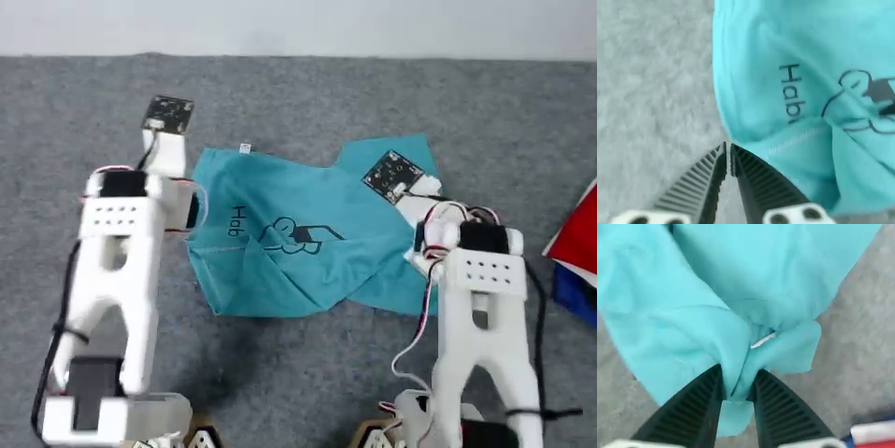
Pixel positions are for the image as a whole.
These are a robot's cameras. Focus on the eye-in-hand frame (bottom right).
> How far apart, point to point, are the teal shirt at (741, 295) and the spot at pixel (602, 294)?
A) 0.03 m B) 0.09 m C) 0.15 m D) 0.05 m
B)
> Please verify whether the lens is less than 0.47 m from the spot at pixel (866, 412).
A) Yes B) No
A)
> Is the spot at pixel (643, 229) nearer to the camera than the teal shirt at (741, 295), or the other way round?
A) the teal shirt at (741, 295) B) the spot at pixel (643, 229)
B)
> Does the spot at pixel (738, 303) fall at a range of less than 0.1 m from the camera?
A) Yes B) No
B)
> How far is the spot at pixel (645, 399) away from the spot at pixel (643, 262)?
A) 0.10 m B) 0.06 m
A)
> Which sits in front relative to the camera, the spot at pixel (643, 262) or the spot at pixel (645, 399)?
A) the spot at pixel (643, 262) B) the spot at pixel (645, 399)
A)
